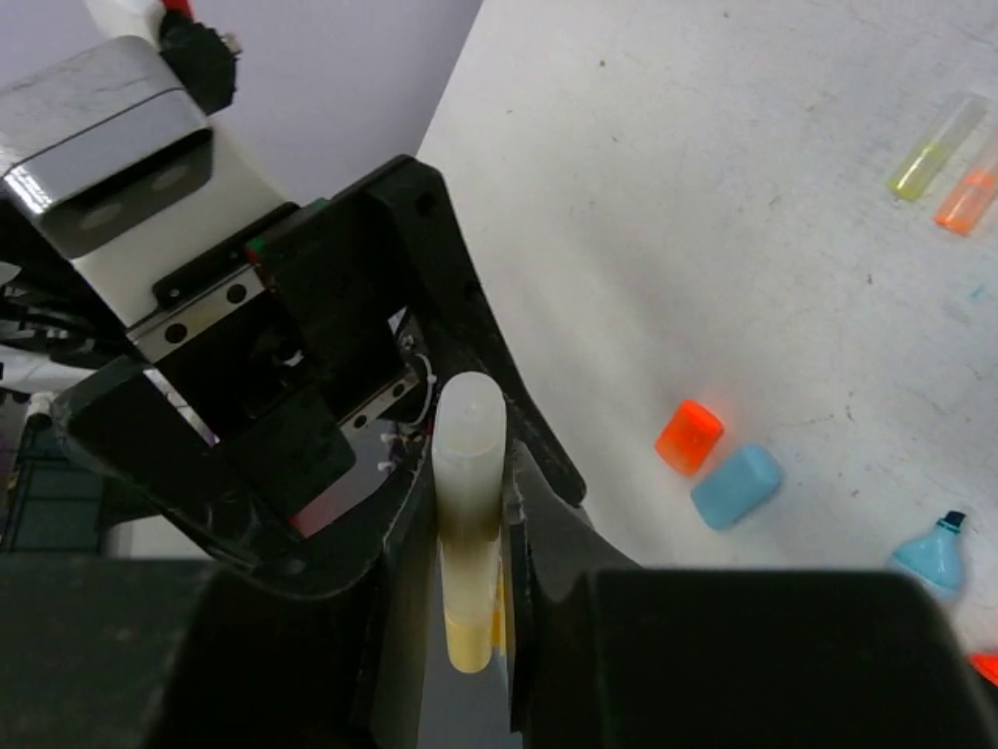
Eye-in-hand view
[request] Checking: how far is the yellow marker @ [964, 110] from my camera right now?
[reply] roughly 24cm
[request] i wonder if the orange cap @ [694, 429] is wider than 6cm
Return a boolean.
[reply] false
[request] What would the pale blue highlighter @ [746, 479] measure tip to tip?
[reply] roughly 4cm
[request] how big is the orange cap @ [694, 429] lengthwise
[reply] roughly 3cm
